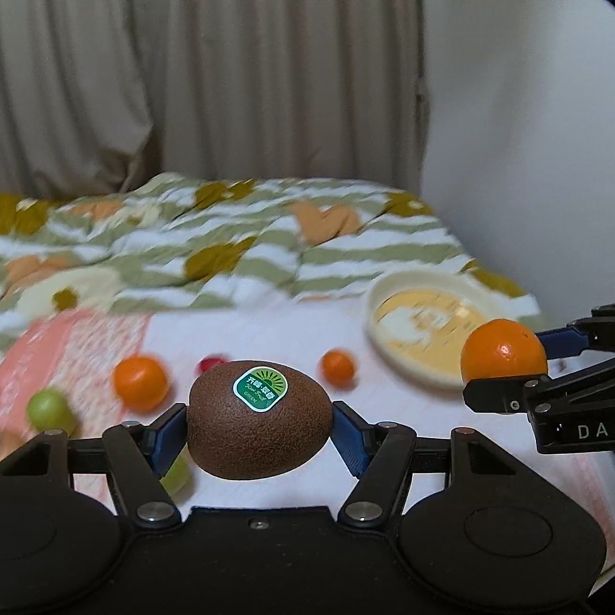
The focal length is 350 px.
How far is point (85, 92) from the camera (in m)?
0.97
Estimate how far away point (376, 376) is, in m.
0.35
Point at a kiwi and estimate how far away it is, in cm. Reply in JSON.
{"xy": [259, 419], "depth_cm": 12.5}
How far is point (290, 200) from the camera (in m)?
1.05
